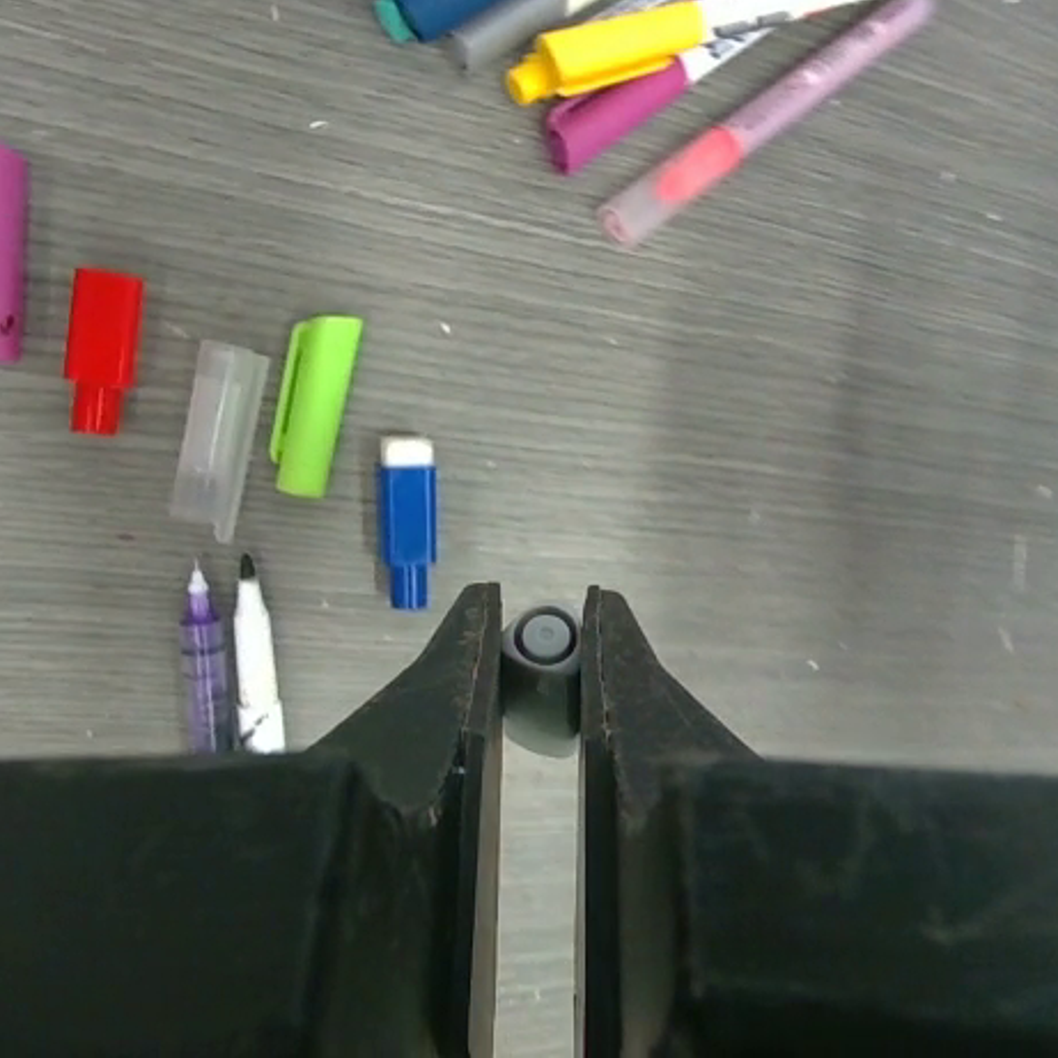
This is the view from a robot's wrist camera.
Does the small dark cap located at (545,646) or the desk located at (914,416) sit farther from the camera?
the desk

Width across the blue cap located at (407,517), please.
~14 millimeters

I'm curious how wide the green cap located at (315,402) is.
~15 millimeters

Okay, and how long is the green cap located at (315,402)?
~41 millimeters

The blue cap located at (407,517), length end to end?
~41 millimeters

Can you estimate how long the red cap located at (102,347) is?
~34 millimeters

